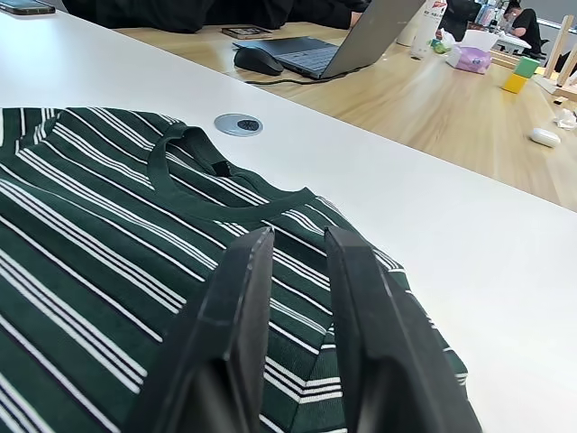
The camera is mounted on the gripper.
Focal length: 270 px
1. Any idea how far the laptop at (352, 41) is from the mouse at (257, 60)?
18.8 cm
2. Give the true size of the mouse along its longest axis.
9.2 cm
